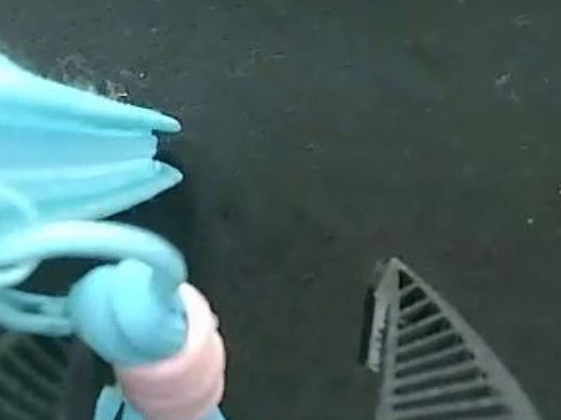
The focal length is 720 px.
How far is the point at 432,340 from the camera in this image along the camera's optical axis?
0.112 m

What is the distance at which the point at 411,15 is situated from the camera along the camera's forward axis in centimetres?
31.0

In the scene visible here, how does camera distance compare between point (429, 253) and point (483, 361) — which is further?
point (429, 253)

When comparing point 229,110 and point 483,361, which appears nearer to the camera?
point 483,361

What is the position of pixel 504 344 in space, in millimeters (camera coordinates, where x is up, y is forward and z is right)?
(-39, 223, 64)

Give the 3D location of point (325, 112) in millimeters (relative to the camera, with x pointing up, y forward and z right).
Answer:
(36, 272, 16)

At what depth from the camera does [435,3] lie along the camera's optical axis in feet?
1.033

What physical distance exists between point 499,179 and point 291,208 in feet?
0.238

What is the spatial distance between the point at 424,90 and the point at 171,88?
96 mm

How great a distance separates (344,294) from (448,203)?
0.052 m

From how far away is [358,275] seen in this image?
23.2 centimetres

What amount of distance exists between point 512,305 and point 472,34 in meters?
0.124

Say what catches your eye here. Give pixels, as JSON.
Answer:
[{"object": "blue zip cord", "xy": [135, 305]}]

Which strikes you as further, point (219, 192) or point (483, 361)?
point (219, 192)

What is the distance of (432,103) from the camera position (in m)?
0.279

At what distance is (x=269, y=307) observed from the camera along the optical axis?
0.731 ft

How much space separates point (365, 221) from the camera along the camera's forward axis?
24.5 cm

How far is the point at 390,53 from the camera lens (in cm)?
29.4
